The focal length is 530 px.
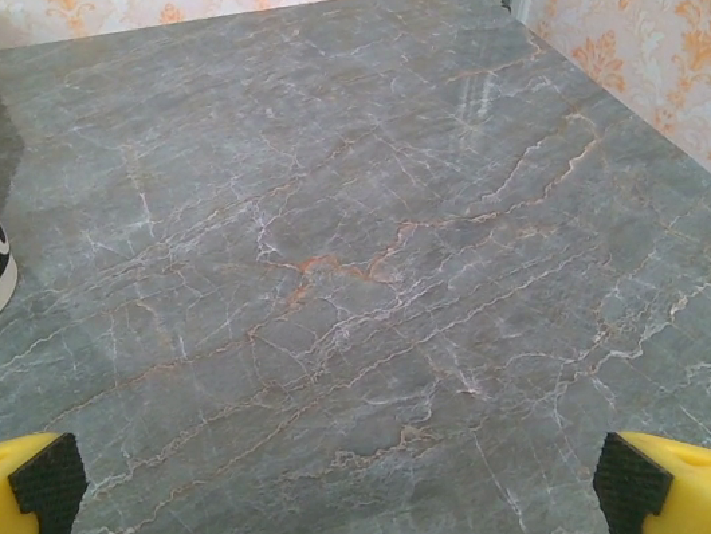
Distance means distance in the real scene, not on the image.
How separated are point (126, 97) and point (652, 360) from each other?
30.6cm

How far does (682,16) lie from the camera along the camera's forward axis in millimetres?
321

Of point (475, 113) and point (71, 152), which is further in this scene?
point (475, 113)

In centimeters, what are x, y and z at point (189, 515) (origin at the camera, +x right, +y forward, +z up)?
(-5.0, 15.6, -7.5)

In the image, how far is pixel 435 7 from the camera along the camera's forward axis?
0.40 meters

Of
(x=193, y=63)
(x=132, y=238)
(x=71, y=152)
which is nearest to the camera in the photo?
(x=132, y=238)

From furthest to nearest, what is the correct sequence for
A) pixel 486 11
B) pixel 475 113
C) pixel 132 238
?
1. pixel 486 11
2. pixel 475 113
3. pixel 132 238

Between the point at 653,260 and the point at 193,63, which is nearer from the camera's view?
the point at 653,260

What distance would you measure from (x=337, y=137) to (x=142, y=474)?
0.19 meters

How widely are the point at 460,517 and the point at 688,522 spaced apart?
0.312 feet

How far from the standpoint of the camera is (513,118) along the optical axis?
297 millimetres

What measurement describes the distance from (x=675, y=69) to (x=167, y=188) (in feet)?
1.04

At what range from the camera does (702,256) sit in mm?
228

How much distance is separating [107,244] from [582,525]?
21.0 cm

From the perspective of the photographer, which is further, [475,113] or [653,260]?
[475,113]

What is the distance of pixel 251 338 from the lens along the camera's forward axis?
0.650 feet

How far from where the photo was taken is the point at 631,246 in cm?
23.2

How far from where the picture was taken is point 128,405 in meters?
0.18

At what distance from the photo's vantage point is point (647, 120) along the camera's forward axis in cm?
36.2

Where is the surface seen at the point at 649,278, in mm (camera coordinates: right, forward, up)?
(122, 220, -5)

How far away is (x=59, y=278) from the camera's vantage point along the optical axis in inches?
8.52

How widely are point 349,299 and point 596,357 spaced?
9.4 centimetres

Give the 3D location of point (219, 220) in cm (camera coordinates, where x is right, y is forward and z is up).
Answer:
(-6.3, 24.1, 2.1)
